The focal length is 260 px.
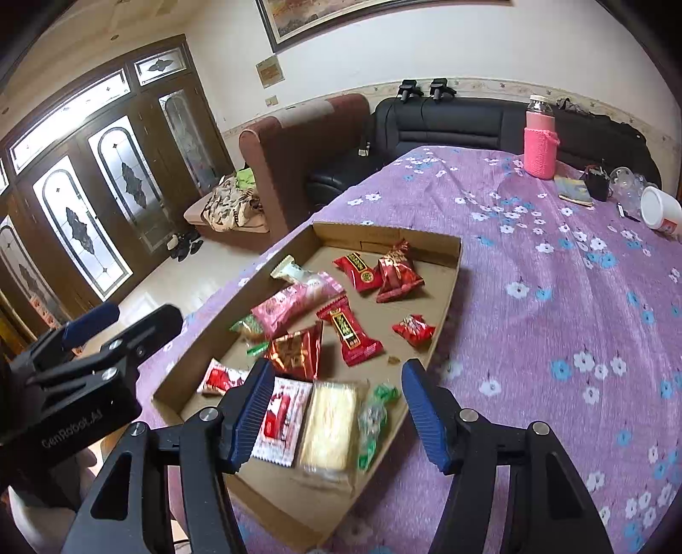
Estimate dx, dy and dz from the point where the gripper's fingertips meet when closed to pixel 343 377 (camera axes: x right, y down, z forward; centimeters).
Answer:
(0.5, 3.6, 8.8)

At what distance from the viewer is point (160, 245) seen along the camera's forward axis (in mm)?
2490

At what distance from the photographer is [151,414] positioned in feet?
0.711

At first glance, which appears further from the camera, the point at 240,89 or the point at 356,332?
the point at 240,89

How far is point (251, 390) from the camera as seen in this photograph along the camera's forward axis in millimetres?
91

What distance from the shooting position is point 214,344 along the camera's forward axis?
0.847ft

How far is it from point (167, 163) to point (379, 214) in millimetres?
3024

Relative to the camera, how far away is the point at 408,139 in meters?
1.344

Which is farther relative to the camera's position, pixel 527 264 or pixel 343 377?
pixel 527 264

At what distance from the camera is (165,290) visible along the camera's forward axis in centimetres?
208.7

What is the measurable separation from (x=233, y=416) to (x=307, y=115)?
155.3cm

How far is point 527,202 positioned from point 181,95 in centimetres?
346.5

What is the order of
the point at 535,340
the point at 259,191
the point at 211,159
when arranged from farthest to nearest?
the point at 211,159 → the point at 259,191 → the point at 535,340

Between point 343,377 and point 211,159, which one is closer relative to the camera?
point 343,377

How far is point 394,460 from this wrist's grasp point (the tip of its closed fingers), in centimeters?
9.7

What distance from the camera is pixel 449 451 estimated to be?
0.063 m

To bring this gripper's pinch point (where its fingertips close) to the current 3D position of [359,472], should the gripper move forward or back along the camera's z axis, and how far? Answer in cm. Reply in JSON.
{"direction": "forward", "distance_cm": 2.5}

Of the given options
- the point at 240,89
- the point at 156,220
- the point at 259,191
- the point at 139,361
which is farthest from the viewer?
the point at 156,220

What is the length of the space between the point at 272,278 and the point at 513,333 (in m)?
0.275

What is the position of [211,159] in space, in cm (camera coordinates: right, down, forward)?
(-155.7, -167.5, 267.8)

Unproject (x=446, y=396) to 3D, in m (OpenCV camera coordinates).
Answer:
(0.041, 0.038, 0.086)

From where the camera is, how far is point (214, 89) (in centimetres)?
214.6

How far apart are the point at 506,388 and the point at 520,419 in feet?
0.100

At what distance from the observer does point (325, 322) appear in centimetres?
26.7

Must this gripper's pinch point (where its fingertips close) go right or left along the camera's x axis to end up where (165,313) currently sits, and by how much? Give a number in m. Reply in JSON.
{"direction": "left", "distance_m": 0.092}

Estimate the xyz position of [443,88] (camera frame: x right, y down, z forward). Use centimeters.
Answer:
(63.0, -121.2, 109.8)

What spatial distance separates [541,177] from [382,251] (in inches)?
17.07
